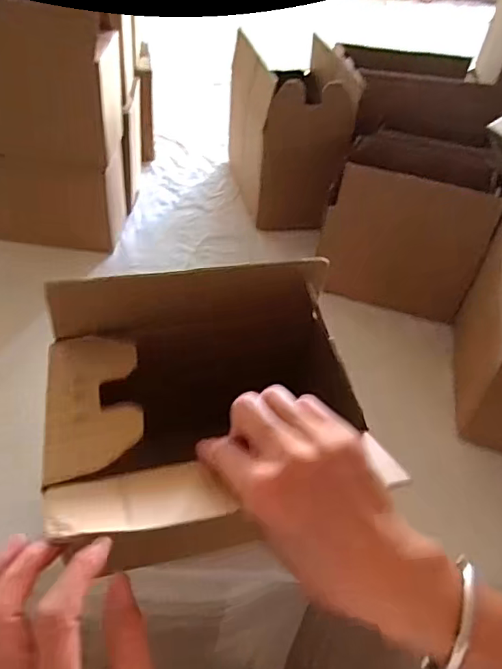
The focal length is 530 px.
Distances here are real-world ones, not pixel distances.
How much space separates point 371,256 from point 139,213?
0.371 metres

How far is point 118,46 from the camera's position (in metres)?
0.665

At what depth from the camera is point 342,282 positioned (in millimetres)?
767

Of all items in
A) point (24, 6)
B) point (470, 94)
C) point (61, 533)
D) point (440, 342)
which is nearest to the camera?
point (61, 533)

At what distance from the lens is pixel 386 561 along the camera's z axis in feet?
0.946

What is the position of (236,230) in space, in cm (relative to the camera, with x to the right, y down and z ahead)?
(-2.2, -16.5, 83.5)

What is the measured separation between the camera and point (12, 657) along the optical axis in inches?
9.68

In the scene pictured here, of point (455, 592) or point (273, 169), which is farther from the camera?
point (273, 169)

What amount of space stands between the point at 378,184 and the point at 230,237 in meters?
0.243

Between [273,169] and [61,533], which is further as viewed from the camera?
[273,169]

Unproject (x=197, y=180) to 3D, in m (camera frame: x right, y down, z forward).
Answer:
(-0.095, -0.271, 0.929)

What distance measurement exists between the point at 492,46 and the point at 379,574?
34.18 inches

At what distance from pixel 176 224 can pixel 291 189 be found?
0.188 metres

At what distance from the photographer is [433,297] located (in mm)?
713

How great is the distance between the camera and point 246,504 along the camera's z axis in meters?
0.296

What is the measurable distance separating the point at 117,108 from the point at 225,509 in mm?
579

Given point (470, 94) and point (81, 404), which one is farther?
point (470, 94)

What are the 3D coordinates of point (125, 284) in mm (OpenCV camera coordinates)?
(-98, -39, 413)

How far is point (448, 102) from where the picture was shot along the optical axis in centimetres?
96.7

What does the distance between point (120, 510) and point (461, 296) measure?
547mm

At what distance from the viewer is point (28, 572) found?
10.35 inches

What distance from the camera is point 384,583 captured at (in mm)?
288

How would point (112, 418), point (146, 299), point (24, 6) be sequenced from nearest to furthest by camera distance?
1. point (112, 418)
2. point (146, 299)
3. point (24, 6)
